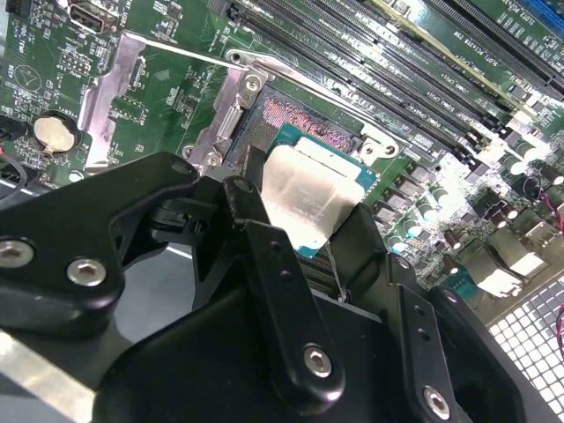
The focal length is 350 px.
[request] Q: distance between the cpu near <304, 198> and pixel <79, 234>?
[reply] 9.6 cm
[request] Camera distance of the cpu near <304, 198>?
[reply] 15.0 cm
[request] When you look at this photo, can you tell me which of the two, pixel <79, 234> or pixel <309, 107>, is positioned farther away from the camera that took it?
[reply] Pixel <309, 107>
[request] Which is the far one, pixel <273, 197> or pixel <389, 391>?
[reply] Pixel <273, 197>
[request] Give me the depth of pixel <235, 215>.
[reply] 9.8 cm
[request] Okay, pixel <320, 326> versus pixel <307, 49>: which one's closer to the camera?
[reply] Pixel <320, 326>
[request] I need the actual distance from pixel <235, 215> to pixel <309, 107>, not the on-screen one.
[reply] 9.8 cm
